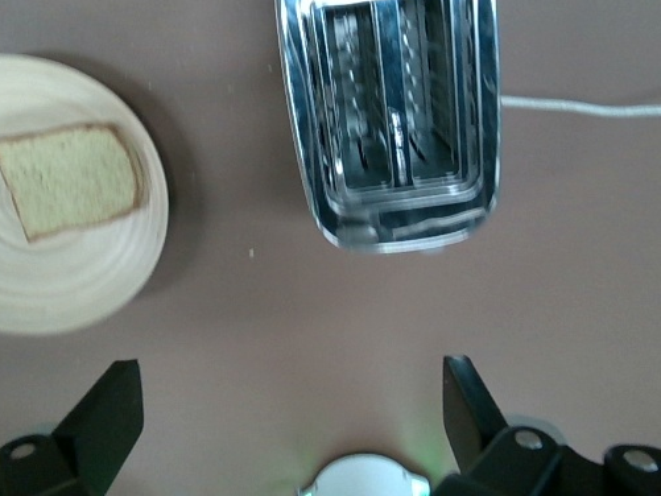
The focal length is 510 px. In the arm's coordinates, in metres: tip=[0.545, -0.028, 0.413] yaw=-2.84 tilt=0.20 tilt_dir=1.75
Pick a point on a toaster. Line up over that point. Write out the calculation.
Toaster: pixel (388, 74)
Going straight down, the gripper lands at: (317, 161)
Error right in the image ~ 0.052 m
Error up in the image ~ 0.066 m
Image right, in the arm's axes = (cos(yaw), sin(yaw)) = (cos(-2.84), sin(-2.84)) = (-0.955, -0.297)
Image up, in the arm's axes = (-sin(yaw), cos(yaw)) = (0.297, -0.955)
Move = error right * image right + error up * image up = 0.052 * (-0.955, -0.297) + 0.066 * (0.297, -0.955) = (-0.030, -0.078) m
Goal = tip + move = (0.545, -0.028) + (-0.030, -0.078) = (0.515, -0.106) m
Distance to move = sqrt((-0.030)**2 + (-0.078)**2) = 0.084 m
Already lined up (within 0.02 m)? 0.084 >= 0.02, so no
